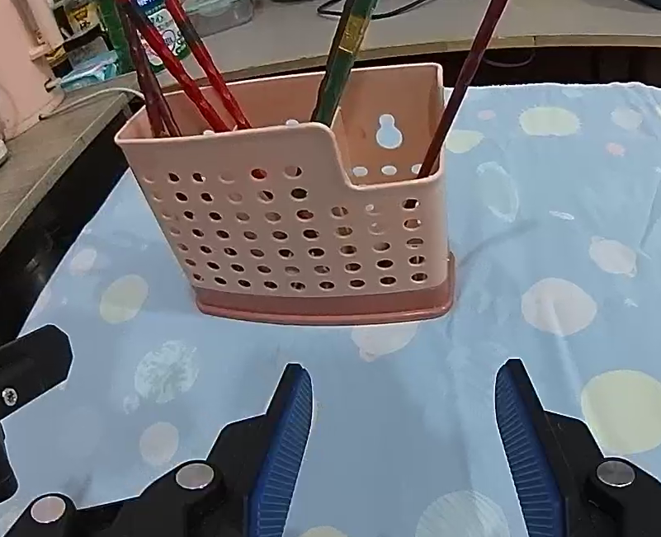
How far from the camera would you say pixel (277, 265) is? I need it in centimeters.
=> Approximately 31.2 cm.
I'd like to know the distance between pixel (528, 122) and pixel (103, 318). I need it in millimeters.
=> It's about 424 mm.
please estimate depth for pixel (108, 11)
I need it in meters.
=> Somewhere near 0.692 m.
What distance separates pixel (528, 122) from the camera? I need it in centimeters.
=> It's roughly 45.7 cm from the lens.
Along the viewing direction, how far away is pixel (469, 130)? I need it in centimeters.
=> Its depth is about 46.5 cm.
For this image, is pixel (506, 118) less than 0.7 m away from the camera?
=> yes
